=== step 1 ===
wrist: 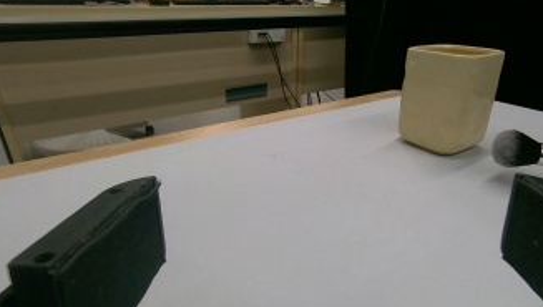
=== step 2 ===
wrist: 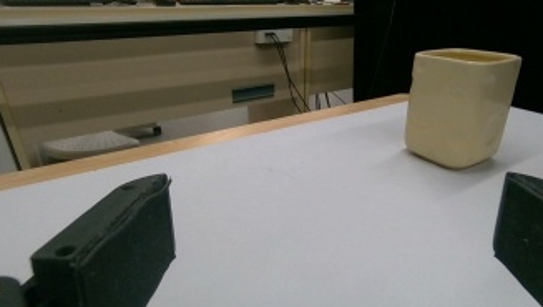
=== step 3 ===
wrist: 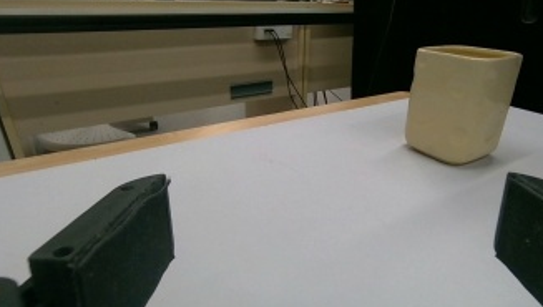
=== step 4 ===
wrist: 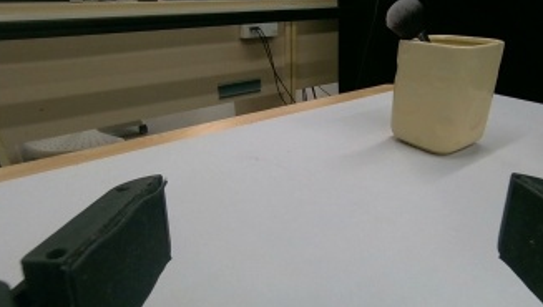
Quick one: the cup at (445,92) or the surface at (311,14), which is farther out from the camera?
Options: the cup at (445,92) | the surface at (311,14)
the surface at (311,14)
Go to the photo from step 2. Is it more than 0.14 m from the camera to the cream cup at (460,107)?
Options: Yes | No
Yes
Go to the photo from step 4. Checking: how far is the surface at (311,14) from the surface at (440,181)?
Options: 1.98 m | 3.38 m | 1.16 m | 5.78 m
1.16 m
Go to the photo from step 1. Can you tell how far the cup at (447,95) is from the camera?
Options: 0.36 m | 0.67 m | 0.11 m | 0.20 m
0.36 m
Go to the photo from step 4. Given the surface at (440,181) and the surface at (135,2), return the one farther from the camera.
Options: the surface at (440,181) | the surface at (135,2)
the surface at (135,2)
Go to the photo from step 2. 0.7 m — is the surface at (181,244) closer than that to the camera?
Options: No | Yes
Yes
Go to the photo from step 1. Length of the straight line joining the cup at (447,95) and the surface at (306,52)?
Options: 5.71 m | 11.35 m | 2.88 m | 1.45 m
1.45 m
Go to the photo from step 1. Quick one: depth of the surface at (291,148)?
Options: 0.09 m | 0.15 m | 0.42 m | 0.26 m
0.42 m
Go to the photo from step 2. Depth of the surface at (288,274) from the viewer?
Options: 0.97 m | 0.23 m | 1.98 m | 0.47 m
0.23 m
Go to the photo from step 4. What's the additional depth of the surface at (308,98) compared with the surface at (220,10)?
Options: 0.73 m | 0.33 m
0.73 m
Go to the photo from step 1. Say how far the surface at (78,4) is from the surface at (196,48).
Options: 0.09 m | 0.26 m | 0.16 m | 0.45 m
0.45 m
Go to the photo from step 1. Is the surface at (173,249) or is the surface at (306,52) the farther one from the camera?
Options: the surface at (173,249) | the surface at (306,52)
the surface at (306,52)
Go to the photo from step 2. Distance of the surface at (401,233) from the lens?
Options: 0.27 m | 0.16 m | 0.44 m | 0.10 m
0.27 m
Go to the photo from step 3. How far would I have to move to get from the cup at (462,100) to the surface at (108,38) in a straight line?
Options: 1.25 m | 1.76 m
1.25 m
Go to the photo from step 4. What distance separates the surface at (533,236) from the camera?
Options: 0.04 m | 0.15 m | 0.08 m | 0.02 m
0.08 m
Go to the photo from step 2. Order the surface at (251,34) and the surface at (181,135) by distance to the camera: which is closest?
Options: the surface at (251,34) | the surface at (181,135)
the surface at (251,34)
